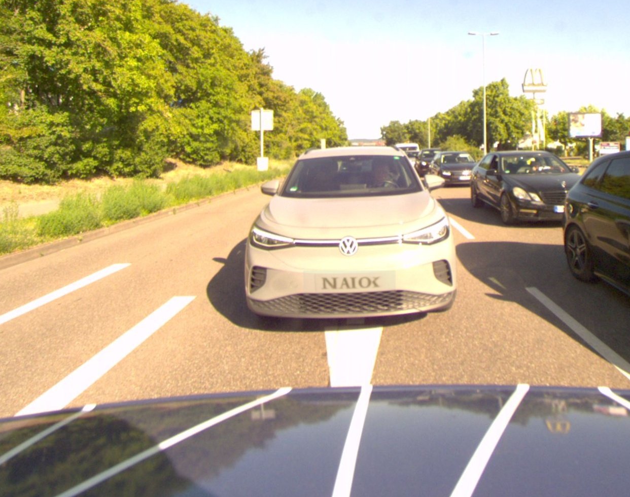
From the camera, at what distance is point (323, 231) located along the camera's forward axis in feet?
13.2

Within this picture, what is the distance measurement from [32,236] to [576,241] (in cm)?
872

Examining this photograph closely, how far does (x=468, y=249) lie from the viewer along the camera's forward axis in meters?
7.61

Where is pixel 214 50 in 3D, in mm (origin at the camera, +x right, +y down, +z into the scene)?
(-6626, -13145, 29696)

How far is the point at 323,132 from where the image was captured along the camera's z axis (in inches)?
2961

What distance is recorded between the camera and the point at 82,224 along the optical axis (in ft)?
31.5

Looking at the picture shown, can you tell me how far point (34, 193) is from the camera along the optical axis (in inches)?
599

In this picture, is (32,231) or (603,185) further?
(32,231)

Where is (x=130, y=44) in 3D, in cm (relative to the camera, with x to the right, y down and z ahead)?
(-663, -739, 1645)

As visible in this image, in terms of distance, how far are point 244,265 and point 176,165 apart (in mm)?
25120

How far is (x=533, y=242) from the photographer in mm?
7872

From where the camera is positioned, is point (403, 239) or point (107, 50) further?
point (107, 50)

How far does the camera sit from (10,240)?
812cm

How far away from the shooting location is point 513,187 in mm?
8785

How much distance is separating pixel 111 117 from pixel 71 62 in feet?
12.9

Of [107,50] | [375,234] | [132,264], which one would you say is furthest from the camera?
[107,50]

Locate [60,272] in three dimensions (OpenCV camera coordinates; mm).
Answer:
(-3832, 278, 7796)

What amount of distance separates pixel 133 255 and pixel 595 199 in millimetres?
7457

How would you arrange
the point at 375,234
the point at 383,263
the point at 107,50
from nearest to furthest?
the point at 383,263, the point at 375,234, the point at 107,50

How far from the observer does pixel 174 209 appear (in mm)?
13590

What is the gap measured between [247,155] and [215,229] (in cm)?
3023

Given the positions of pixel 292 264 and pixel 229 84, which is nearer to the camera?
pixel 292 264

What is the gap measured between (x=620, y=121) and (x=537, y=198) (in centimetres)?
6314
